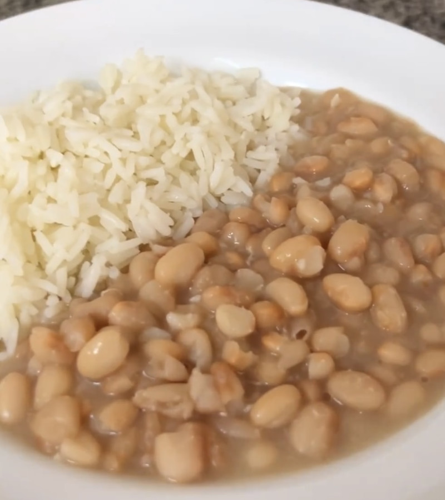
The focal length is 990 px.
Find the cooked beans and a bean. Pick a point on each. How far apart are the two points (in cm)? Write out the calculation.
Cooked beans: at (314, 430), depth ≈ 21.2 cm
Bean: at (166, 400), depth ≈ 21.5 cm
Gap across the image ≈ 3.2 cm
Depth gap = 21.5 - 21.2 = 0.3 cm
Straight-line distance = sqrt(gap across the image^2 + depth gap^2) = sqrt(3.2^2 + 0.3^2) = 3.2 cm
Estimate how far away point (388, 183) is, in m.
0.257
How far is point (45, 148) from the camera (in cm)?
25.9
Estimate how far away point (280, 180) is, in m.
0.267
